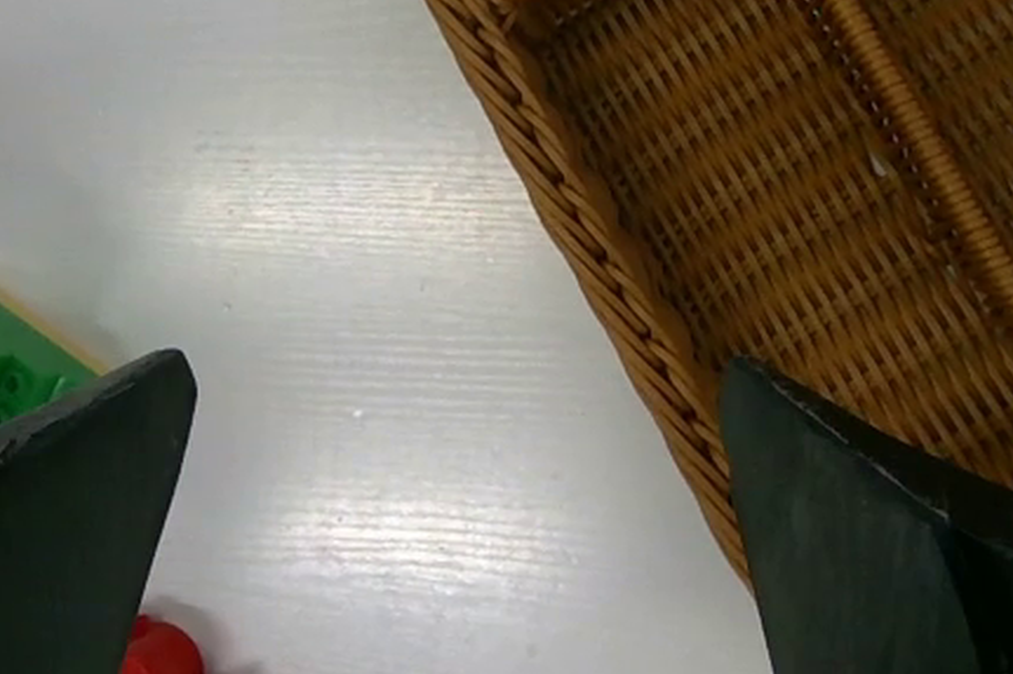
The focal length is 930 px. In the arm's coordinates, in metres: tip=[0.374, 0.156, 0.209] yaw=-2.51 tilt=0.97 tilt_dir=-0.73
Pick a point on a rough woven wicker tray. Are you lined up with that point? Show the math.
Rough woven wicker tray: at (819, 55)
Where the gripper would land if lowered straight down: (599, 348)
Gap right in the picture ≈ 0.067 m
Gap up in the picture ≈ 0.098 m
Picture right, in the arm's axes = (cos(yaw), sin(yaw)) = (cos(-2.51), sin(-2.51)) = (-0.807, -0.590)
Picture up, in the arm's axes = (-sin(yaw), cos(yaw)) = (0.590, -0.807)
Move = gap right · picture right + gap up · picture up = 0.067 · (-0.807, -0.590) + 0.098 · (0.590, -0.807) = (0.004, -0.119) m
Goal = tip + move = (0.374, 0.156) + (0.004, -0.119) = (0.378, 0.037) m
Distance to move = √(0.004² + (-0.119)²) = 0.119 m
Lined up (within 0.02 m)? 0.119 ≥ 0.02, so no
